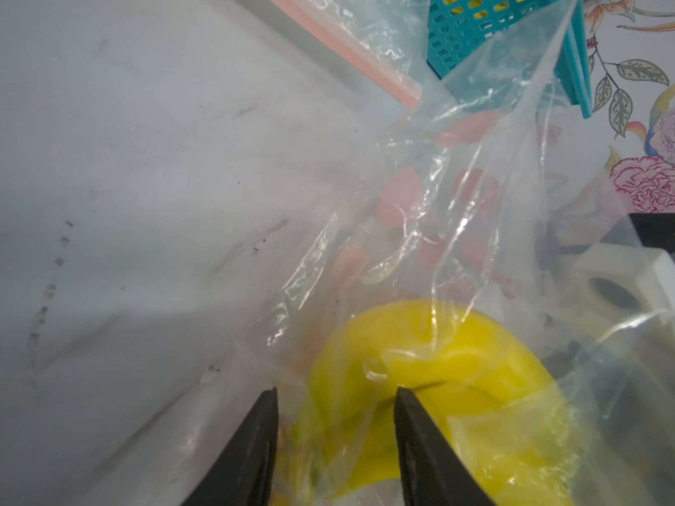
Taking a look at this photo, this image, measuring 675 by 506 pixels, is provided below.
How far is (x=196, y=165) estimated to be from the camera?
4.38 inches

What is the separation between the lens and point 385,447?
0.322 feet

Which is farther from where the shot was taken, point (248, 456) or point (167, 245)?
point (167, 245)

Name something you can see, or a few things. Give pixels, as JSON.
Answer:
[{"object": "bagged banana", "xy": [433, 346]}]

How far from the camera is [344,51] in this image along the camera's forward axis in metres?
0.129

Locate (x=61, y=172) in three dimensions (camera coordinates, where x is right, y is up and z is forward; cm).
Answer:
(-8.3, 2.3, 8.5)

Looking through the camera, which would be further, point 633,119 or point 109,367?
point 633,119

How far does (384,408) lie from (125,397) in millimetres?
87

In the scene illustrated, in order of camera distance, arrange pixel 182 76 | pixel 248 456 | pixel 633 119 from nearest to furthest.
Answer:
1. pixel 248 456
2. pixel 182 76
3. pixel 633 119

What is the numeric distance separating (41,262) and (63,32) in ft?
0.218

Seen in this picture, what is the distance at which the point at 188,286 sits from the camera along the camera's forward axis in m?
0.109

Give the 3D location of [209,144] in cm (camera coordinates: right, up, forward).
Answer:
(-5.2, 4.2, 11.5)

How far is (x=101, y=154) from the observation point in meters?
0.091

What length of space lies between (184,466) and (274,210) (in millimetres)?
101

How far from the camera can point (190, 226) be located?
110mm

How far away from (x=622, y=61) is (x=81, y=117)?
872 mm

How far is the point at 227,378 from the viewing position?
0.391ft

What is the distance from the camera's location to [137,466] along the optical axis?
0.319 feet
